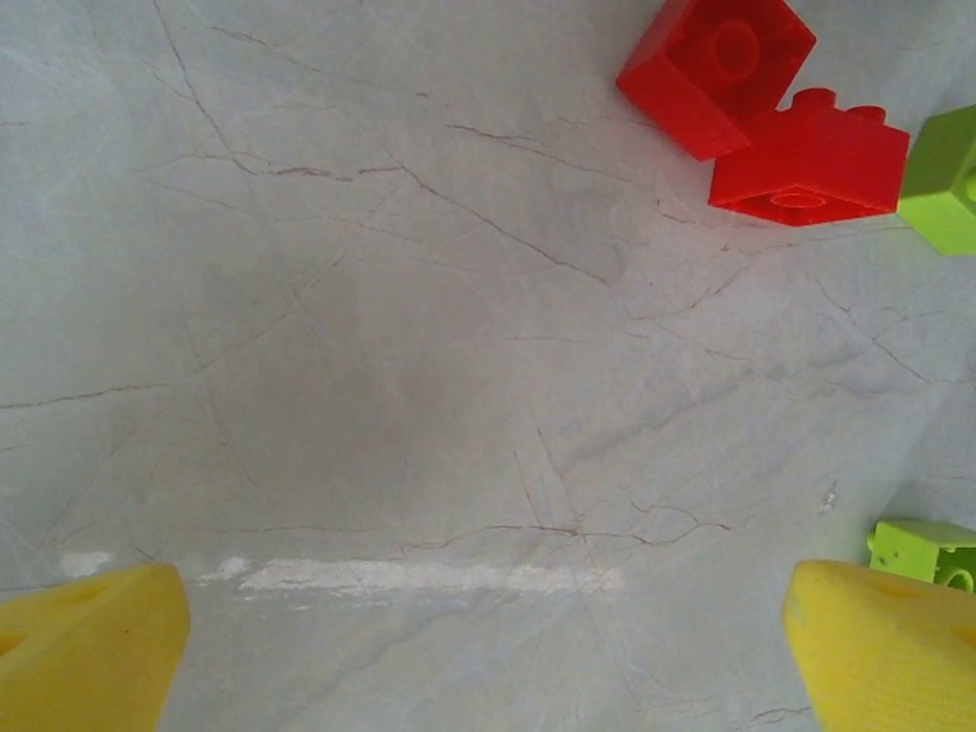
If you stood in front of the camera, facing it, which way, right or left, would you turn your head to look straight at the red lego at 821,163? Answer in JSON.
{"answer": "left"}
If you push the red lego at 821,163 sideways from its right side, as seen from the camera, does it move toward the gripper or away from the gripper? Answer in JSON.
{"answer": "toward the gripper"}
